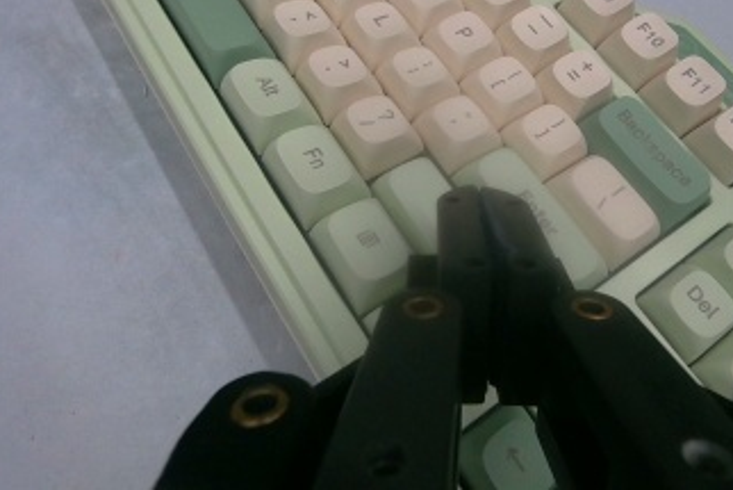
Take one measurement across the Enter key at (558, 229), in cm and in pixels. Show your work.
Physical span ≈ 4.0 cm
Endpoints: (476, 160), (607, 270)
Span in pixels = sqrt((607 - 476)^2 + (270 - 160)^2) = 171 px
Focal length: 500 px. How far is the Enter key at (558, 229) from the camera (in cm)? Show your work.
Depth = focal length * physical span / span in pixels = 500 * 4.0 / 171 = 11.7 cm
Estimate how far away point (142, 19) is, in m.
0.133
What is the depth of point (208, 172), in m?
0.119
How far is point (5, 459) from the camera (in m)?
0.100
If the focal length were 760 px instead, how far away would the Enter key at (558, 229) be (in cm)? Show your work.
Depth = focal length * physical span / span in pixels = 760 * 4.0 / 171 = 17.8 cm
